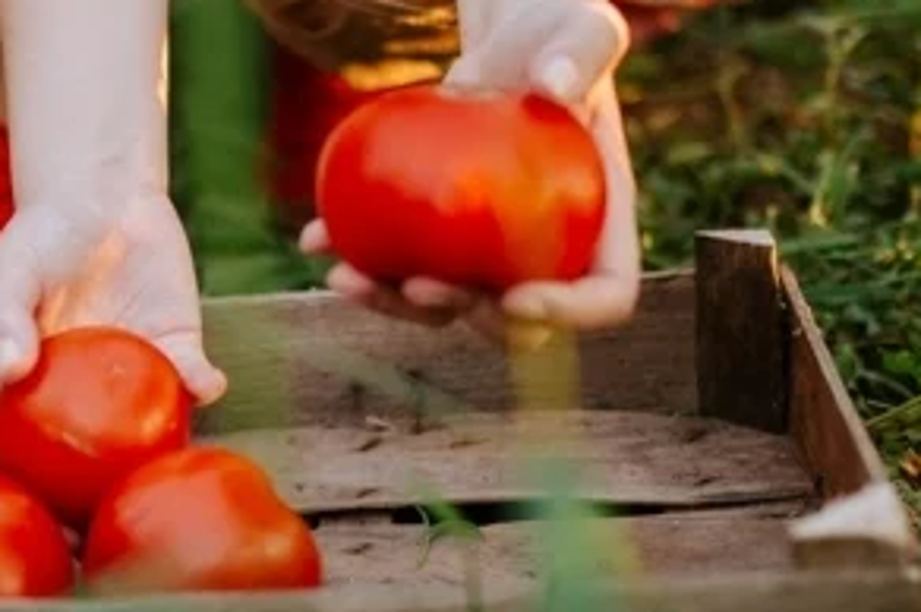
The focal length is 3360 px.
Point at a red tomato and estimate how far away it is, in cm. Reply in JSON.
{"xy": [462, 190], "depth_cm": 110.8}
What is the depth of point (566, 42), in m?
1.13
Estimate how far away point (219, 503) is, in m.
1.10
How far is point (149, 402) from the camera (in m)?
1.18
